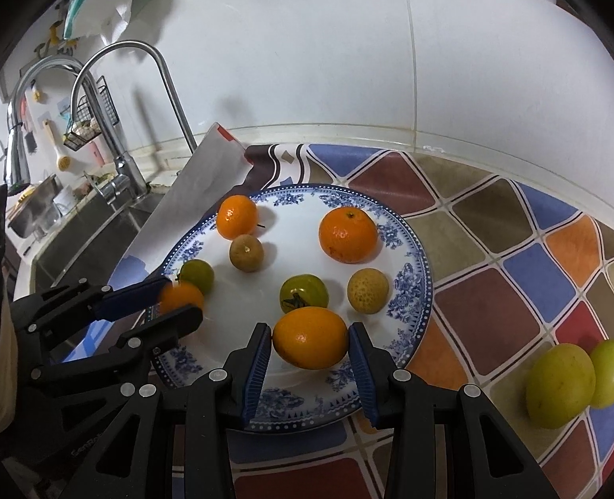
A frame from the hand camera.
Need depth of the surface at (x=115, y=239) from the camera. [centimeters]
approximately 33.6 centimeters
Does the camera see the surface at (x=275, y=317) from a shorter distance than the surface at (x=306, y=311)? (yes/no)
no
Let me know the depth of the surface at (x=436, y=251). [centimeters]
approximately 17.5 centimeters
